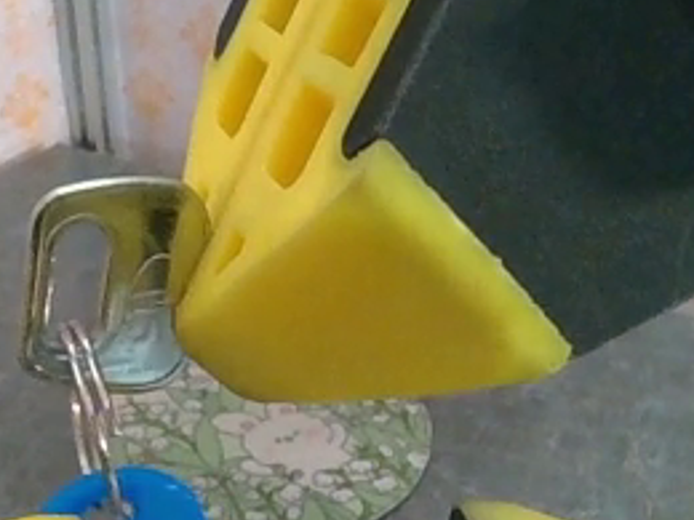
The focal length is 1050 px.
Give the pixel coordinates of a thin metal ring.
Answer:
[89,390]

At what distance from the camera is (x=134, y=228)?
11.2cm

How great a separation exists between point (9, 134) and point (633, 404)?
0.560m

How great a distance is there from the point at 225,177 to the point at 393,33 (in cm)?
3.2

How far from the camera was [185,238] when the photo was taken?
0.116 meters

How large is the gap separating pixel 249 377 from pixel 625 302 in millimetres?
41

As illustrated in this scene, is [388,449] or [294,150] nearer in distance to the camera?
[294,150]

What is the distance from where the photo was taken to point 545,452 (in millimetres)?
565

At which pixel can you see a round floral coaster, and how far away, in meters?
(316, 470), 0.543 meters

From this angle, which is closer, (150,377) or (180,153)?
(150,377)

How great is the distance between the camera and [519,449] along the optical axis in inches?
22.32

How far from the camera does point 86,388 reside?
114mm

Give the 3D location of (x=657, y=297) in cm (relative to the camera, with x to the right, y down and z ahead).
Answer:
(3.2, 0.4, 11.3)

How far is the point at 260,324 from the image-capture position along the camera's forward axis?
112mm

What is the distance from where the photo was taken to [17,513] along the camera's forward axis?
0.514m

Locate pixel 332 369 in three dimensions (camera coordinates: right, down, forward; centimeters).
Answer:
(-0.2, 1.2, 11.6)

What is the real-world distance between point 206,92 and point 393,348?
44mm

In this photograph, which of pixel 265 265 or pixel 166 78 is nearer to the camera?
pixel 265 265

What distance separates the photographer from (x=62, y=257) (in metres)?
0.111
